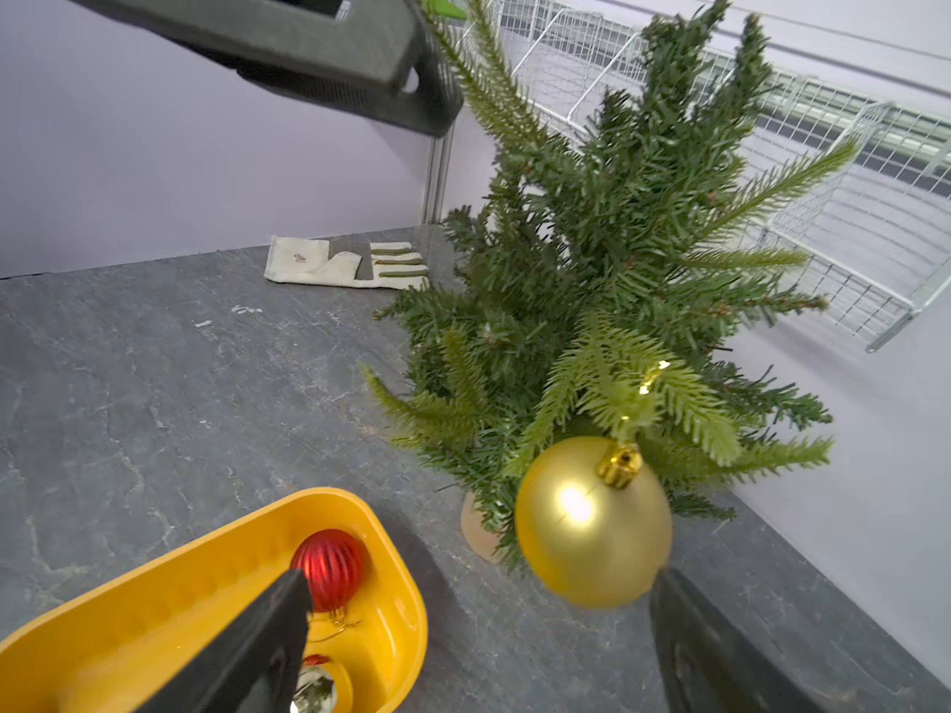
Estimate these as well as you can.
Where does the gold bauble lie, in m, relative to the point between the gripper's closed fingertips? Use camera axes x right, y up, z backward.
(0.037, 0.000, -0.038)
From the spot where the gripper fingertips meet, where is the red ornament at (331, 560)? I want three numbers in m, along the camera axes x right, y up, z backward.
(-0.113, -0.093, -0.226)
